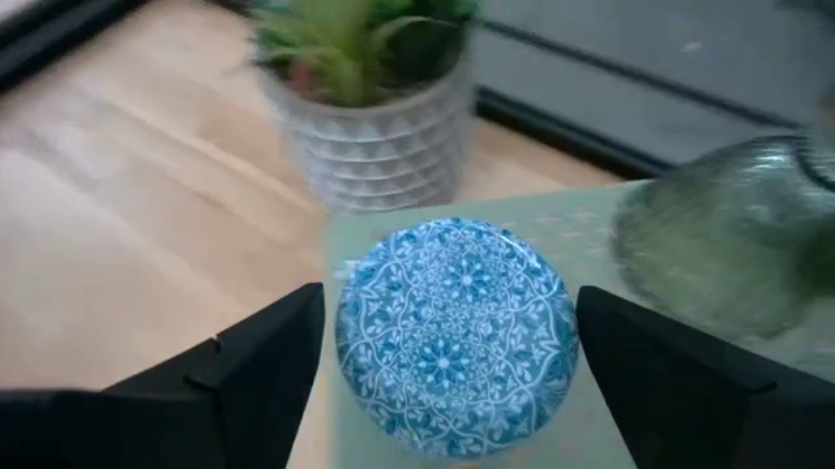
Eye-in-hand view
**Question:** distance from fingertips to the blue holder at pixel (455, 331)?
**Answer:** approximately 1.7 centimeters

